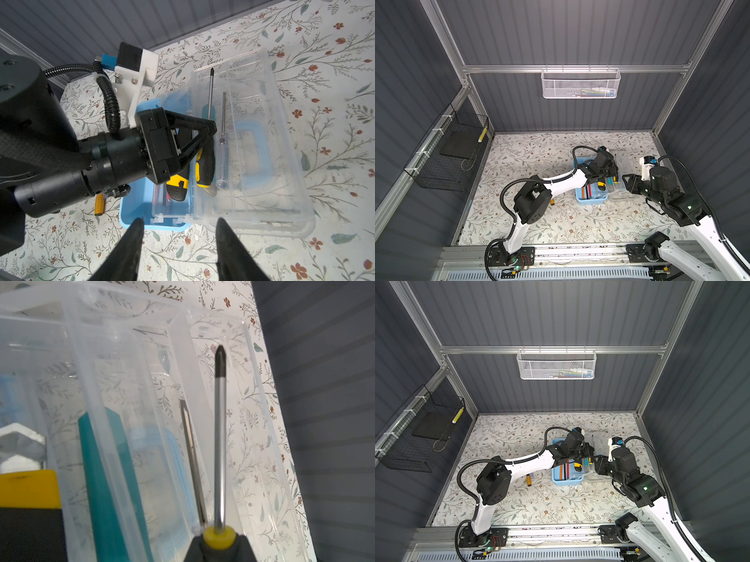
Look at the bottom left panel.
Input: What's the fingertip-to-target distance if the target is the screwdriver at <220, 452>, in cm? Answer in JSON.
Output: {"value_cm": 4.4}
